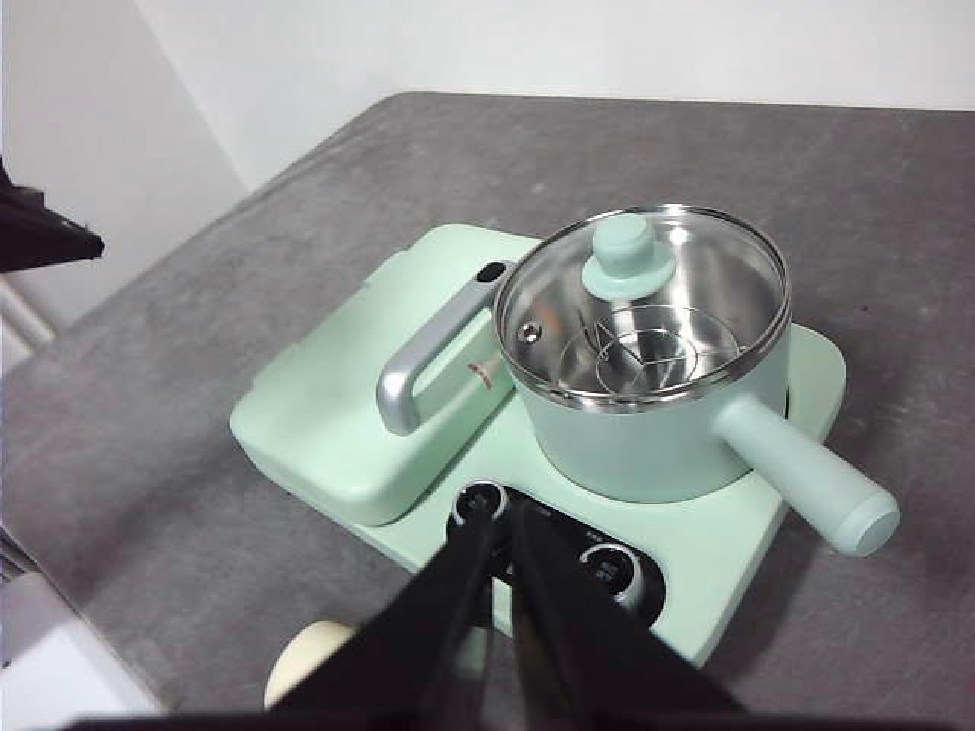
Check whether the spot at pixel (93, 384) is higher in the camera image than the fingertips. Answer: Yes.
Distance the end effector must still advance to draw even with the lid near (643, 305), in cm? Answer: About 24.2 centimeters along the axis.
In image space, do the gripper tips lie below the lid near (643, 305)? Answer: Yes.
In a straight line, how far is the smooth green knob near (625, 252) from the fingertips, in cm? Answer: Estimated at 23.3 centimeters.
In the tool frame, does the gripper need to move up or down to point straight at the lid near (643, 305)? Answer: It's down in the gripper's frame.
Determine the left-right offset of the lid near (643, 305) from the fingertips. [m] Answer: Something like 0.075 meters to the right.
